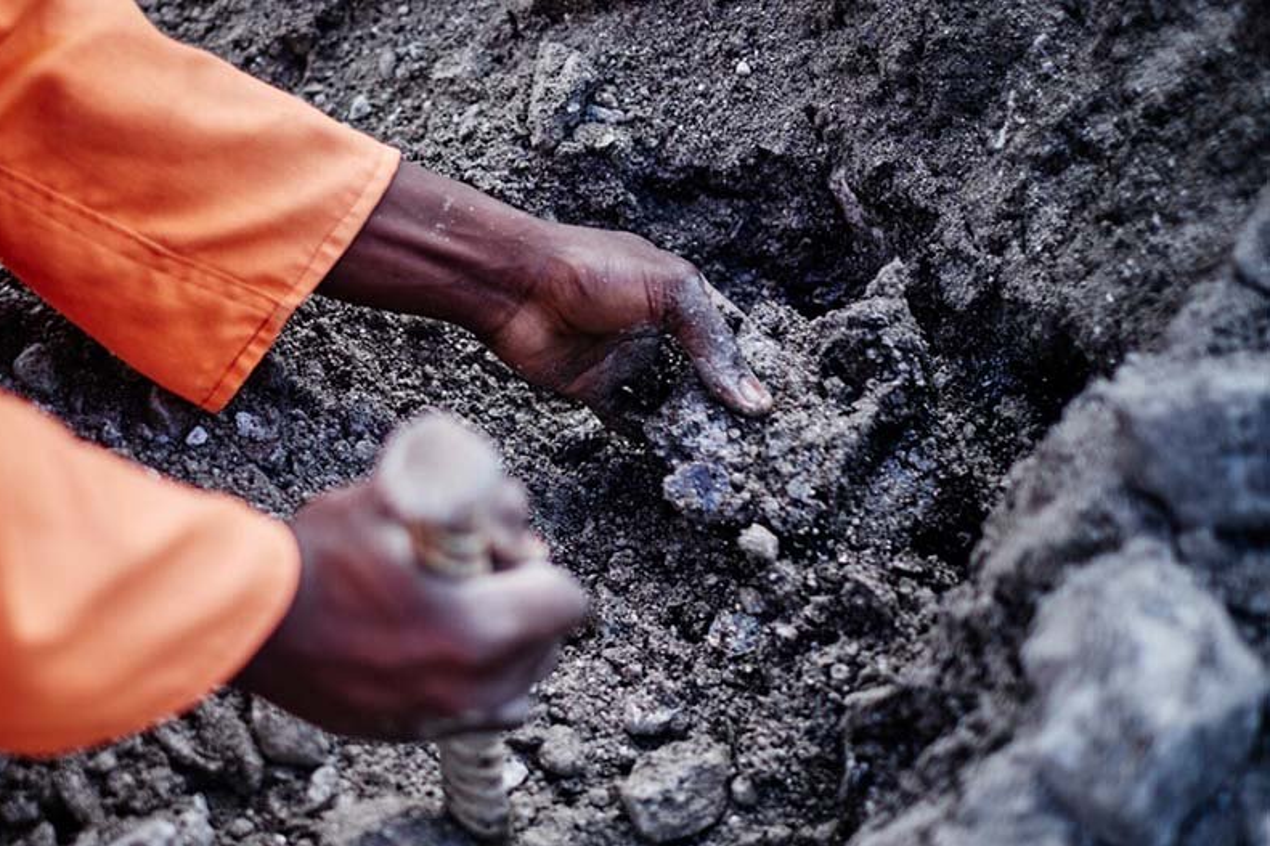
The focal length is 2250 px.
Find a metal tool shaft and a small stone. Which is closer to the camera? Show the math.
Metal tool shaft: pixel (456, 549), depth ~ 95.7 cm
Small stone: pixel (678, 790), depth ~ 112.5 cm
Comparison: 95.7 < 112.5
Closer to the camera: metal tool shaft
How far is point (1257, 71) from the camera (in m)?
1.129
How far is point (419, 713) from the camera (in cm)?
100.2
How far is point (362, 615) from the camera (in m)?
0.983
